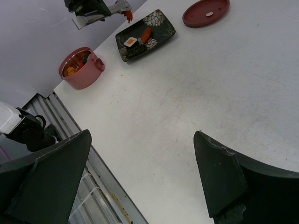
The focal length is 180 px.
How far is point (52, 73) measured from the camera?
748mm

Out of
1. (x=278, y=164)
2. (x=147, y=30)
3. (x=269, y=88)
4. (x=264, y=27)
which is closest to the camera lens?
(x=278, y=164)

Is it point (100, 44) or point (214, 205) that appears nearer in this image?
point (214, 205)

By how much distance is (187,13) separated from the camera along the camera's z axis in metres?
0.608

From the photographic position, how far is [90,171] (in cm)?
46.4

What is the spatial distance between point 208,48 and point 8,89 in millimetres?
718

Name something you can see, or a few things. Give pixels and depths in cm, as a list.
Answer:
- lunch box tier (77,80): 61.3 cm

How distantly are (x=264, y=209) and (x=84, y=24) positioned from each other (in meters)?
0.488

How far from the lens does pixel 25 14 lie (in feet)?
1.977

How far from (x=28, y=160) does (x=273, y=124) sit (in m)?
0.385

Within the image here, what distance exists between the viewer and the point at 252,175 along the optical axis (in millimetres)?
68

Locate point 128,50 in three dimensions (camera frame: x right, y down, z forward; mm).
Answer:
(-72, -216, 615)

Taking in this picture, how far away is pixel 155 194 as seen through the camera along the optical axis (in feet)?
1.193

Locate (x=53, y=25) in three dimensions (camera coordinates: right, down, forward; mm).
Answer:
(-356, -327, 666)

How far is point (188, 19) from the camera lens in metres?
0.595

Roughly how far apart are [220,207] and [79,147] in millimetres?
95

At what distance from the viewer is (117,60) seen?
652 mm

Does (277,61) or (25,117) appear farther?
(25,117)
